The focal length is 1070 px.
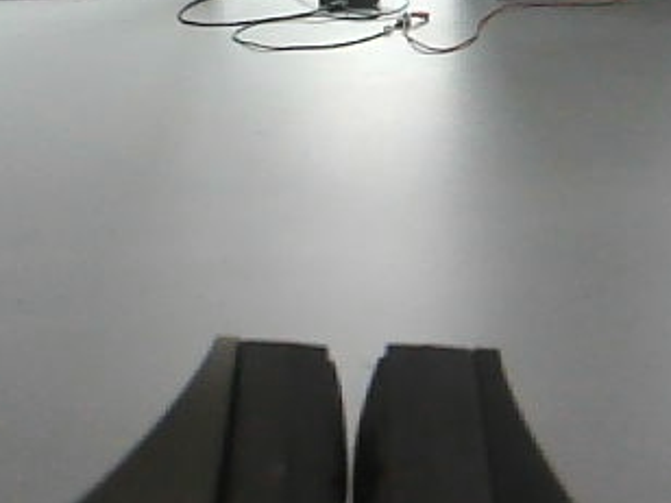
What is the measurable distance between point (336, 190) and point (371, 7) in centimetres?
111.7

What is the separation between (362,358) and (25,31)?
1909 millimetres

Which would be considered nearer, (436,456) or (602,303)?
(436,456)

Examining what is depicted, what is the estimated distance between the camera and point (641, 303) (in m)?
1.702

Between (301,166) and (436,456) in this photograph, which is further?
(301,166)

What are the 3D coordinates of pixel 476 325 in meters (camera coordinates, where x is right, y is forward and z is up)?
(0.219, 1.678, -0.114)

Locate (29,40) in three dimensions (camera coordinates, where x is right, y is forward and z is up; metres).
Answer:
(-0.868, 3.023, 0.602)

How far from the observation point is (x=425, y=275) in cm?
181.4

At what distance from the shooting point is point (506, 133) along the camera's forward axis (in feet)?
7.433

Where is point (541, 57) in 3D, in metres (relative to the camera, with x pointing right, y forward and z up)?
(0.510, 2.630, 0.479)

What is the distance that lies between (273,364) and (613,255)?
1.766 metres

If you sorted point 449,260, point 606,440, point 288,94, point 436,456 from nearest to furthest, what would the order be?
point 436,456 → point 606,440 → point 449,260 → point 288,94

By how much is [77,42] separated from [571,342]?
6.139ft

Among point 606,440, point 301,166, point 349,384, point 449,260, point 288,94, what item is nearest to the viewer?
point 606,440

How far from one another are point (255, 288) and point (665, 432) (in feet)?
2.282

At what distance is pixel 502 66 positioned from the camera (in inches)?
102.55

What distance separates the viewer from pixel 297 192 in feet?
6.891

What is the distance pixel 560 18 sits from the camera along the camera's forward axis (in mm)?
2860

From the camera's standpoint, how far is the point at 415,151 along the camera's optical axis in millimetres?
2221

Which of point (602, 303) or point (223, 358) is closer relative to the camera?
point (223, 358)

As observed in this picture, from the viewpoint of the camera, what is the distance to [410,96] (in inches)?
97.58

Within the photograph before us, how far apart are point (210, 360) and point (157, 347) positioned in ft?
5.175

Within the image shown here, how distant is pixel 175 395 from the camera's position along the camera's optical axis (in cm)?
158.1
